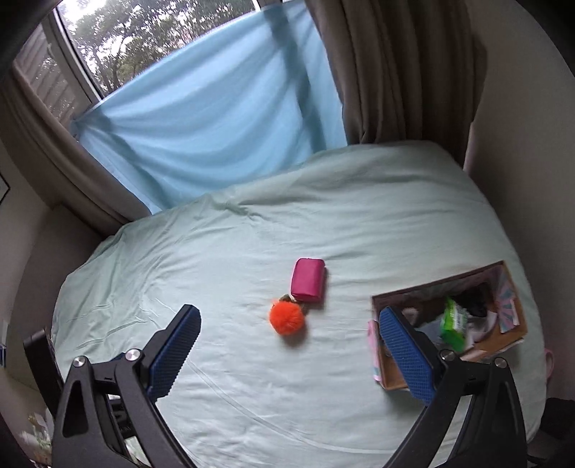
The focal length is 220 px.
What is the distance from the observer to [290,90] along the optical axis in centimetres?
73.7

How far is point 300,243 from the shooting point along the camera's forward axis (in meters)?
0.60

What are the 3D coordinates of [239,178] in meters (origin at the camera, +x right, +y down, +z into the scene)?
(-0.252, -0.349, 1.085)

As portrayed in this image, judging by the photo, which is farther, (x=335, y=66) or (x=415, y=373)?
(x=335, y=66)

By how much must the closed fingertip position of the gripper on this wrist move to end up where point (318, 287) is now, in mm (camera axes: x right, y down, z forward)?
(67, 56, 358)

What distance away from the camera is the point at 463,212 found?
47.3 centimetres

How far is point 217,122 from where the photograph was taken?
82.7 centimetres

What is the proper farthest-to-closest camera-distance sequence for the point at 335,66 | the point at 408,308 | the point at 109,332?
the point at 109,332
the point at 335,66
the point at 408,308

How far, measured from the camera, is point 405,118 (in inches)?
25.97

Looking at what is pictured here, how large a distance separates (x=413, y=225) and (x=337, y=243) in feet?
0.70

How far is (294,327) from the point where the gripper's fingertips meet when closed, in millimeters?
346

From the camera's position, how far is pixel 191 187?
3.617 ft

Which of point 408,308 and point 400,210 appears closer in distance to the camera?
point 408,308

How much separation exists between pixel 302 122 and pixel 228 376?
97.5cm

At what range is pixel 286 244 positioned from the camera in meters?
0.62

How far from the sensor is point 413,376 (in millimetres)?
71

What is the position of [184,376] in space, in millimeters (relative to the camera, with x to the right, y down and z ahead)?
(-284, 356, 476)

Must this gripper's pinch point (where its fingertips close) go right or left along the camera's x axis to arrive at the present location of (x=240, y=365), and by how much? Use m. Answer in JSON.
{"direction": "left", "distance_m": 0.115}

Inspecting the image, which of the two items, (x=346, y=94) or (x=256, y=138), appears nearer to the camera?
(x=346, y=94)

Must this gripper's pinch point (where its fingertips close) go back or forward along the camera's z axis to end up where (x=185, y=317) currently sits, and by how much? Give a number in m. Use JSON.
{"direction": "back", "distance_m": 0.033}

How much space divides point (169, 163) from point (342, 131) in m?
0.87

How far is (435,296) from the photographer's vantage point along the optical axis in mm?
378

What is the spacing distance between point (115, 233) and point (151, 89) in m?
0.86

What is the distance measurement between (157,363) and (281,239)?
57.2cm

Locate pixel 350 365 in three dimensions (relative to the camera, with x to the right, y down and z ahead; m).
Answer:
(0.130, 0.250, 0.402)

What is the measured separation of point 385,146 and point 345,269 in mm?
453

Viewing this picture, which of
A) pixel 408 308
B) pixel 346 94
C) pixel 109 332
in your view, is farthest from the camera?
pixel 109 332
